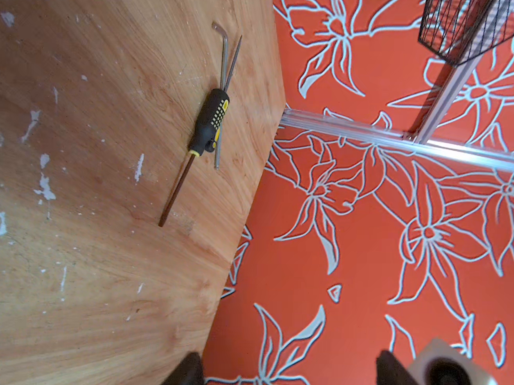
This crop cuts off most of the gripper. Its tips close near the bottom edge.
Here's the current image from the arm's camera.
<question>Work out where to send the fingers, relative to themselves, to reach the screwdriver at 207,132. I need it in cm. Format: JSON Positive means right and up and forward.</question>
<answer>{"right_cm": -10, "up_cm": 2, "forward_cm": 30}</answer>
